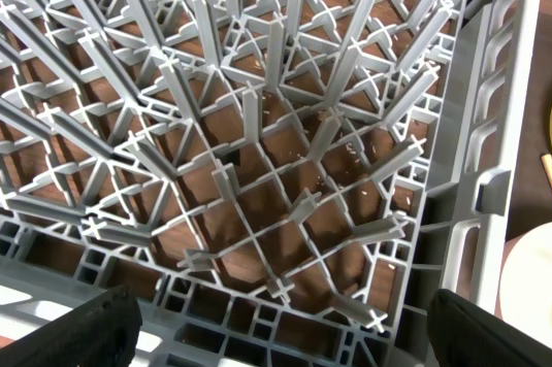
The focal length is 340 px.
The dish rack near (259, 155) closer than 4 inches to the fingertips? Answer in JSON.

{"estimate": false}

